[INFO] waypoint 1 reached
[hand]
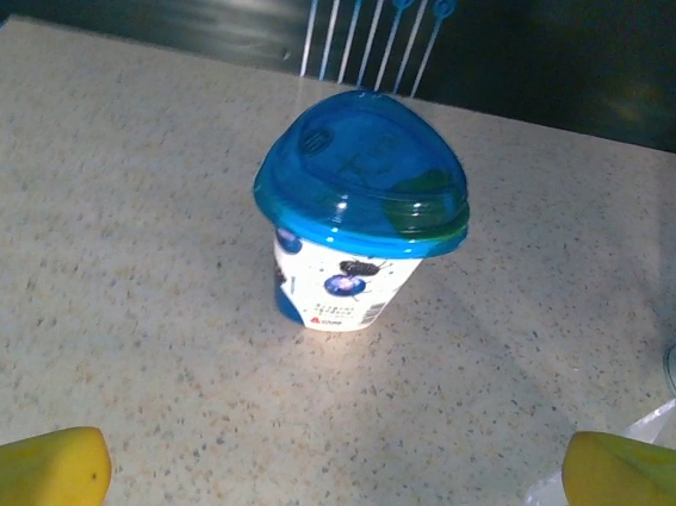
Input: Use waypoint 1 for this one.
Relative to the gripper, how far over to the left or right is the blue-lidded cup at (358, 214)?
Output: Right by 0.9 cm
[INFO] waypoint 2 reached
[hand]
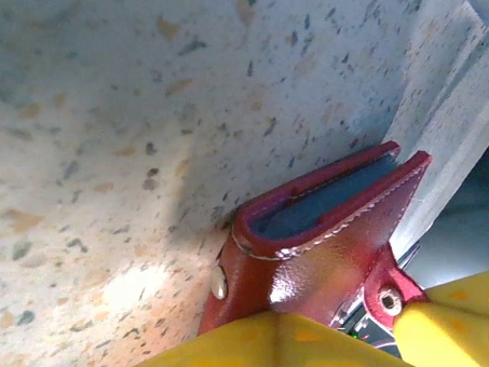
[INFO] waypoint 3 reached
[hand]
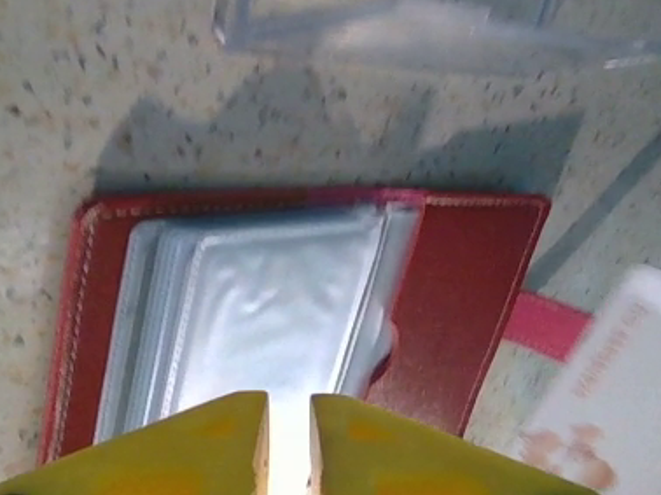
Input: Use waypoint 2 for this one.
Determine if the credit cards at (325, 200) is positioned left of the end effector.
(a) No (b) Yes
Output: (a) No
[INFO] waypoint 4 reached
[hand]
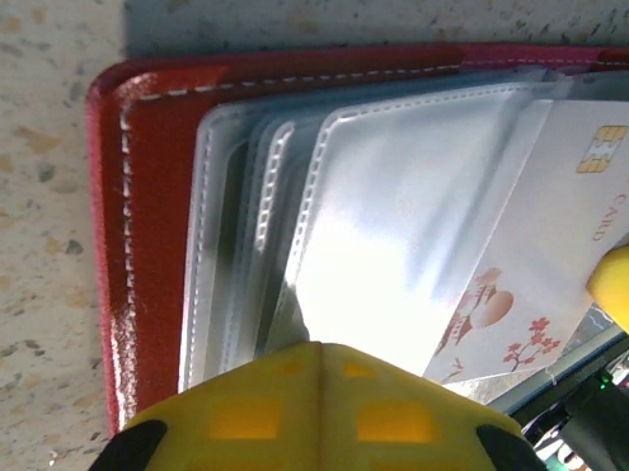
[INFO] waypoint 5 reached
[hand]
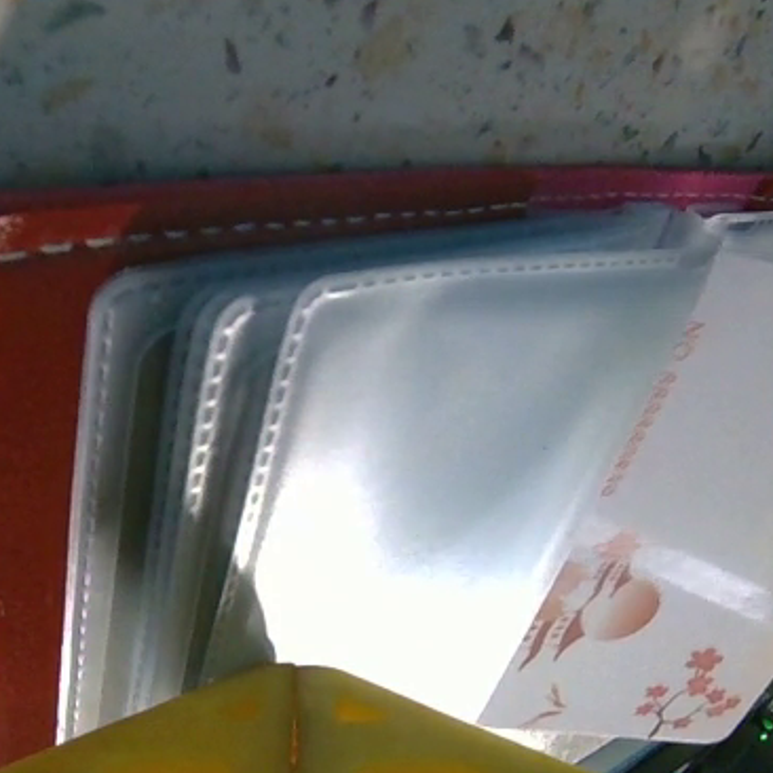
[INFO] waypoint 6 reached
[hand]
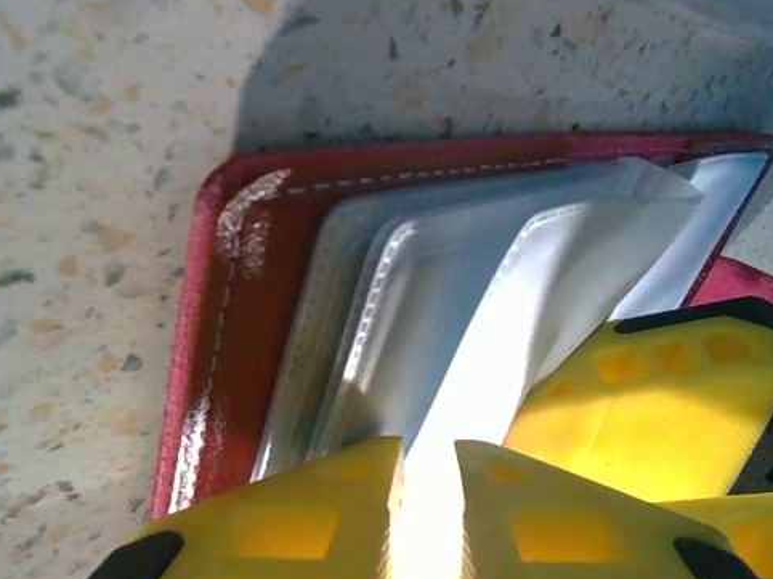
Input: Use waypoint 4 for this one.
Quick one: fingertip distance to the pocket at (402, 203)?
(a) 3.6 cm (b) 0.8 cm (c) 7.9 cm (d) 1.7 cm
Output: (a) 3.6 cm
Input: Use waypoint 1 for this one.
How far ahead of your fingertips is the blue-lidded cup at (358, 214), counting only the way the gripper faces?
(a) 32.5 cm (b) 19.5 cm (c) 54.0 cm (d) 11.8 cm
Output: (d) 11.8 cm
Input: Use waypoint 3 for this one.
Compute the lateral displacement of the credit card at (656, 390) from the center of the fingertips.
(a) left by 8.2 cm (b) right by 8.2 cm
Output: (b) right by 8.2 cm
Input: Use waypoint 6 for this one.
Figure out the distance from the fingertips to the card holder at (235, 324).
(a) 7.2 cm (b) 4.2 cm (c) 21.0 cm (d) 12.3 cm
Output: (b) 4.2 cm
